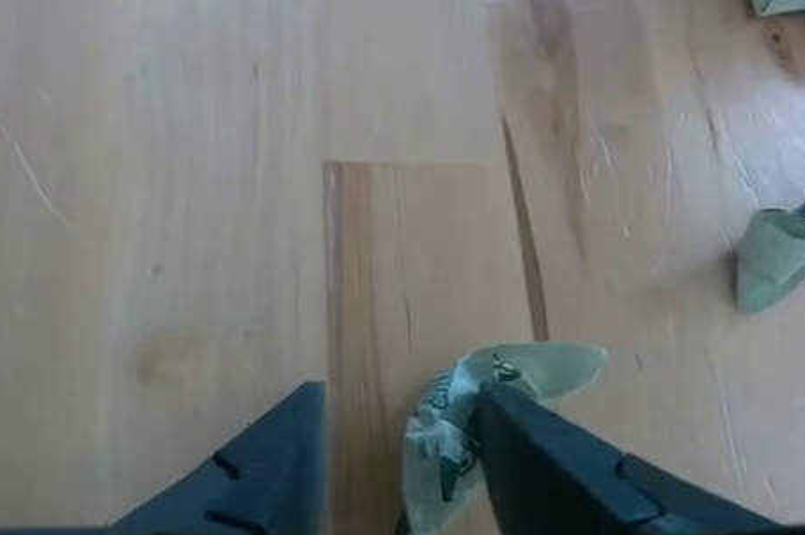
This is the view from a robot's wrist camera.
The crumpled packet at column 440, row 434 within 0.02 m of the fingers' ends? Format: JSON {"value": true}
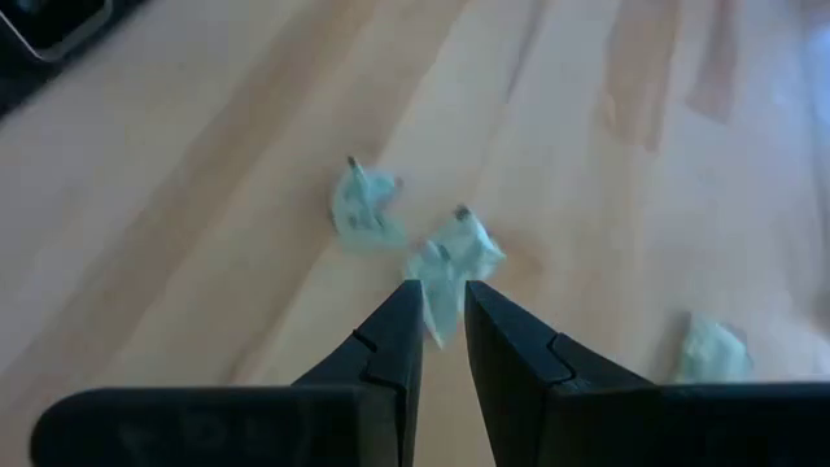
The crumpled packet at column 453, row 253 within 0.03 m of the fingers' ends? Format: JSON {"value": false}
